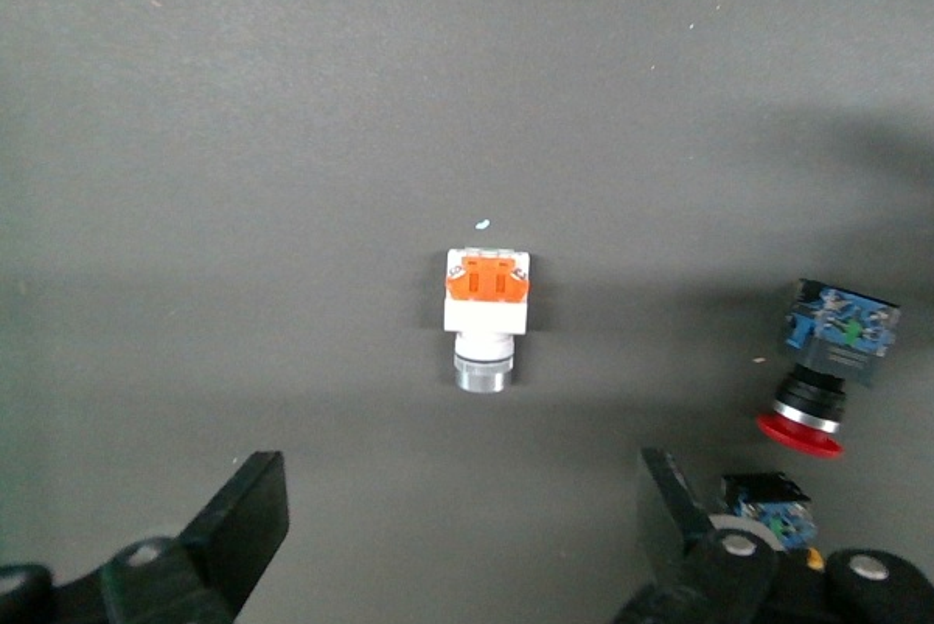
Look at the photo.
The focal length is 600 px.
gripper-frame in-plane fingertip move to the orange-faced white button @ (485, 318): right 3 mm, up 28 mm
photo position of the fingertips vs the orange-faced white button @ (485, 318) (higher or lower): lower
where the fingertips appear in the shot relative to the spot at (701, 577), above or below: above
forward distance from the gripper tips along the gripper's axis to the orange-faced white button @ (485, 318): 106 mm
